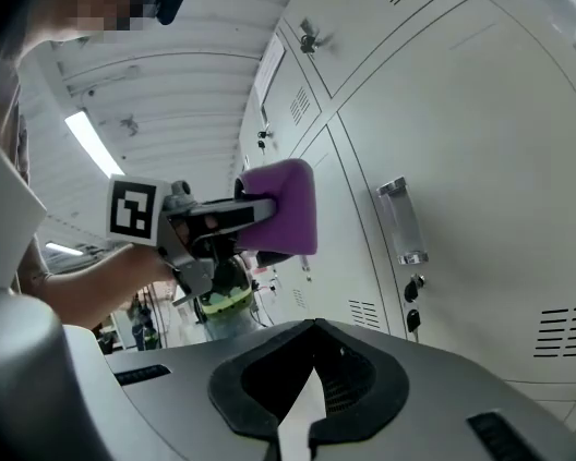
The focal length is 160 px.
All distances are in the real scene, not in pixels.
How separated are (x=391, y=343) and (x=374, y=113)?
9.73 inches

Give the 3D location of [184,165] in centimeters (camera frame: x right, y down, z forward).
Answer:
(-158.3, -99.3, 229.2)

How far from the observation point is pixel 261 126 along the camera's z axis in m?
0.530

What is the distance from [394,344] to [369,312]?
0.216m

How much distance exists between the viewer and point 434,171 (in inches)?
4.97

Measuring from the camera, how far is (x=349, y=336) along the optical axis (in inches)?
3.01

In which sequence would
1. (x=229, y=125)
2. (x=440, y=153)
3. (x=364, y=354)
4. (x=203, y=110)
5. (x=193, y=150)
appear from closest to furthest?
(x=364, y=354)
(x=440, y=153)
(x=203, y=110)
(x=229, y=125)
(x=193, y=150)

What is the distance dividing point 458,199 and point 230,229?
0.242 m

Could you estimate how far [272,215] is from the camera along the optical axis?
8.30 inches

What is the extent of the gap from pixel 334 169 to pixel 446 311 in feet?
0.861

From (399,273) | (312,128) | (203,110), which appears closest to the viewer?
(399,273)

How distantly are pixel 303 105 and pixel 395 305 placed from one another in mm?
409

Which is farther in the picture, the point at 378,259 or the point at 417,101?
the point at 378,259

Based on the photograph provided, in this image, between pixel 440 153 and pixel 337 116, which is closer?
pixel 440 153

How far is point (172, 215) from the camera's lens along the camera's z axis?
0.147 meters

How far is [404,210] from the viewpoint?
0.167 meters

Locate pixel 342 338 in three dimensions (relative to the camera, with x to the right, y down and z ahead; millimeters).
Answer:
(27, 58, 75)

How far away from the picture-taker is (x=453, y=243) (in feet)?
0.390

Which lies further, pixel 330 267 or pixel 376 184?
pixel 330 267

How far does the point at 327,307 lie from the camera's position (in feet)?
1.192

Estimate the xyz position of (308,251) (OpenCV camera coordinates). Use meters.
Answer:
(0.027, 0.028, 0.217)

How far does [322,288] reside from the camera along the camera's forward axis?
1.214 feet
